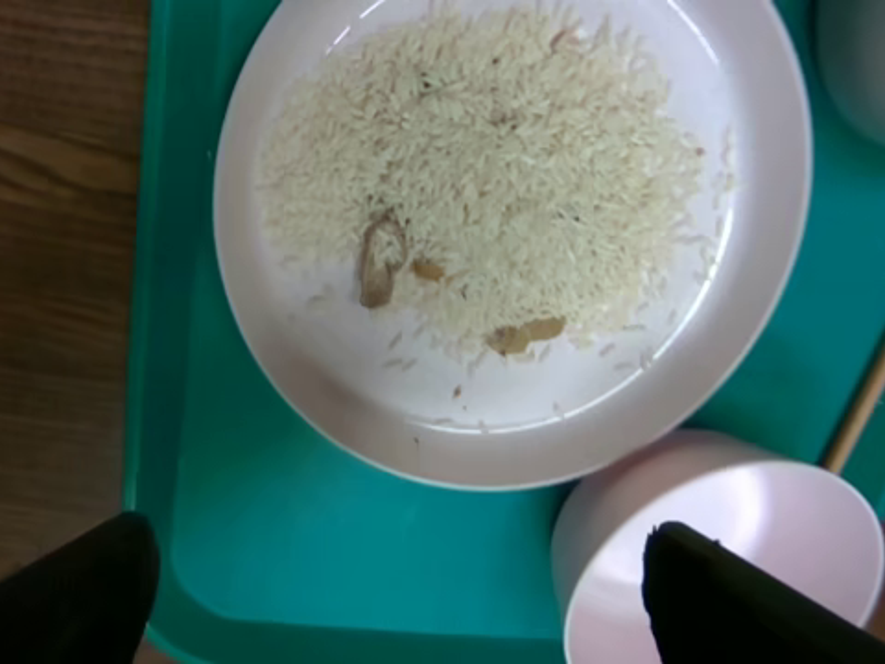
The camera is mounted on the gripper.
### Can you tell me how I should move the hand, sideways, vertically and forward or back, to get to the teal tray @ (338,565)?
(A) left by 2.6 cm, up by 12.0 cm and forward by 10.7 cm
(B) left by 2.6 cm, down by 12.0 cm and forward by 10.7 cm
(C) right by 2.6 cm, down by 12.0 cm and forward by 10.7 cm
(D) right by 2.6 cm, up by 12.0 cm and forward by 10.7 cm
B

